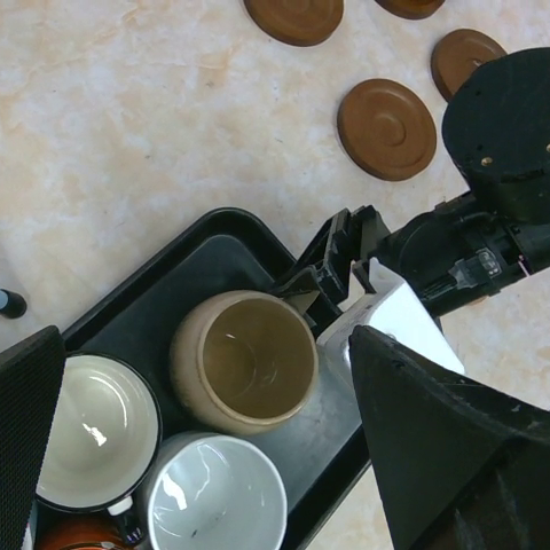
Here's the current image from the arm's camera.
Closer to the TCP: the beige mug or the black tray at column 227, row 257? Use a full sentence.
Answer: Between the beige mug and the black tray, the end effector is closest to the beige mug.
